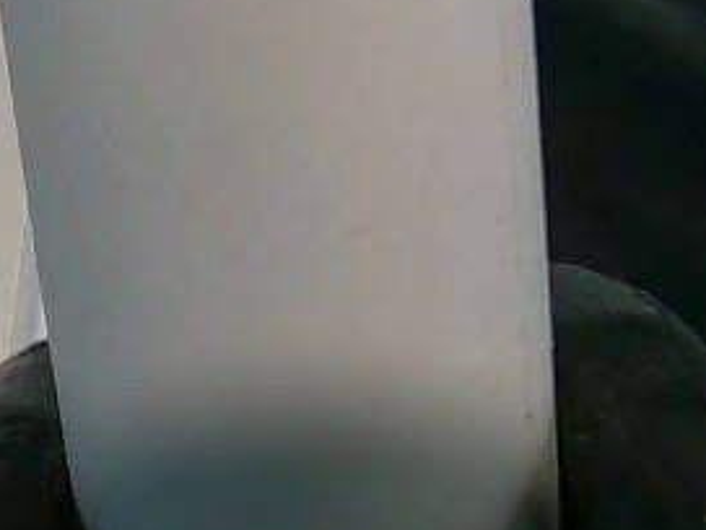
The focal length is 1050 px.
**Question:** Estimate depth: the point at (x=704, y=352). Measure in centimeters. Just the number.
**Answer:** 7.3

**Question:** Is it more than 4 centimeters from the camera to the point at (x=99, y=359)?
**Answer:** yes

**Question:** depth of the point at (x=432, y=458)
Measure in centimeters. Just the number.
**Answer:** 6.4

